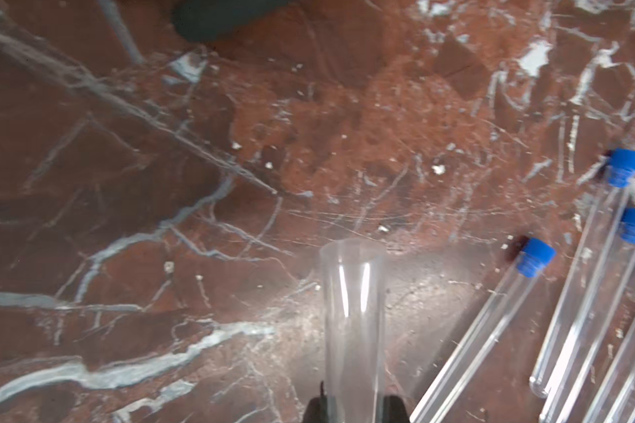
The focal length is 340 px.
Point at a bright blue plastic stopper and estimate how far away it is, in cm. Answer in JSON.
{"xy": [626, 160], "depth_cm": 20.3}
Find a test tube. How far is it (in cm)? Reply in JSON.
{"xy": [606, 209], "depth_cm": 22.1}
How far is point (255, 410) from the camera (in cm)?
17.4
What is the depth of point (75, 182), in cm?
13.0
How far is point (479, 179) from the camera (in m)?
0.187
